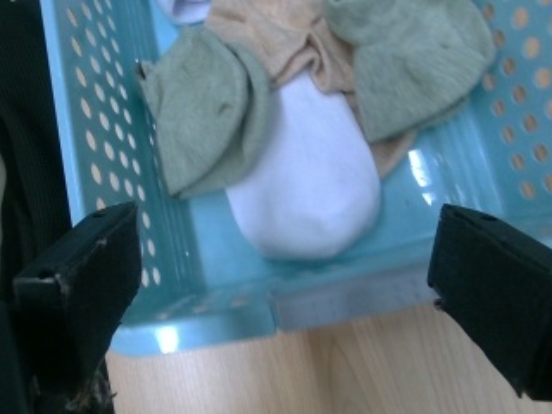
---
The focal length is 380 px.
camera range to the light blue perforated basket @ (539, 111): 18 centimetres
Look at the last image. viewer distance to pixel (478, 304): 8 centimetres
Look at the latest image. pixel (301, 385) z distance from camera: 20 centimetres
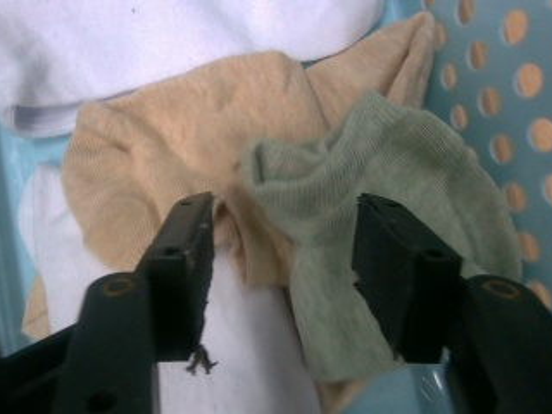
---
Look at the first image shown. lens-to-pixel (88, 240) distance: 7 centimetres
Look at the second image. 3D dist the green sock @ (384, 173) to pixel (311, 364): 7 centimetres
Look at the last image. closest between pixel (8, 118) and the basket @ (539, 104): the basket @ (539, 104)
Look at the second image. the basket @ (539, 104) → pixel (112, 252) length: 13 centimetres
